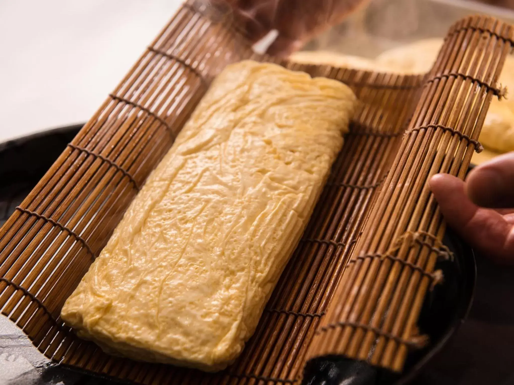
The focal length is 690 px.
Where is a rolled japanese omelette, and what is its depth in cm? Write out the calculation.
Location: (215, 220)
Endpoints: (123, 354), (313, 79)
Size in pixels = √((313 − 123)² + (354 − 79)²) = 334 px
Physical size ≈ 16.5 cm
Depth = focal length × physical size / size in pixels = 690 × 16.5 / 334 = 34.1 cm
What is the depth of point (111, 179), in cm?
36.5
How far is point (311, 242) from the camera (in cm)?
35.9
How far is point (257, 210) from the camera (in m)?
0.34
